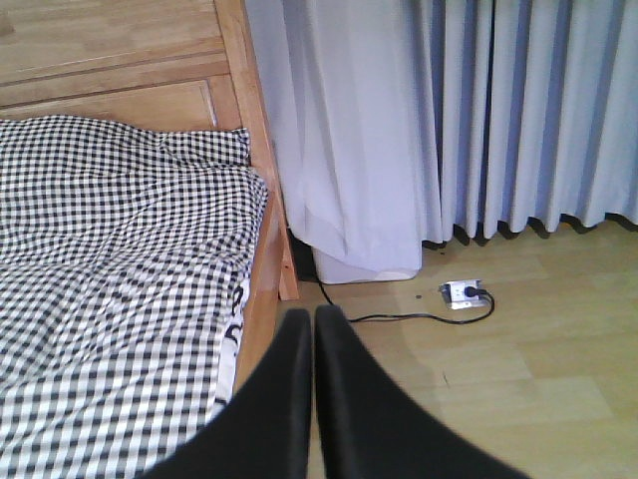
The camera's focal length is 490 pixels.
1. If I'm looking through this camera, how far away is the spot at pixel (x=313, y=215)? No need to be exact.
5 ft.
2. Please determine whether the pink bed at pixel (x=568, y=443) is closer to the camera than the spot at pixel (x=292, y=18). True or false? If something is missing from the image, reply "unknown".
unknown
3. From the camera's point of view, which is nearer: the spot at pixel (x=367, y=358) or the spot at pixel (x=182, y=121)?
The spot at pixel (x=367, y=358).
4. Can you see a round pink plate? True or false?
False.
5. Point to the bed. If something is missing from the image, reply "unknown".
(x=121, y=249)
